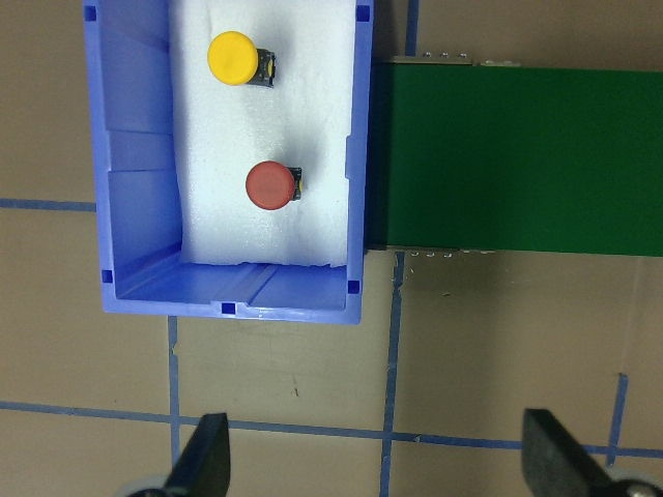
### Which lateral direction decreases the gripper's distance from the red button at (270, 181)?
Left.

### Left or right: in which direction does the yellow button at (231, 54) need to move to be horizontally centred, with the camera kept still?
Right.

### Tell me whether the red button at (270, 181) needs to go down or up in the image to reach the yellow button at (231, 54).
Up.

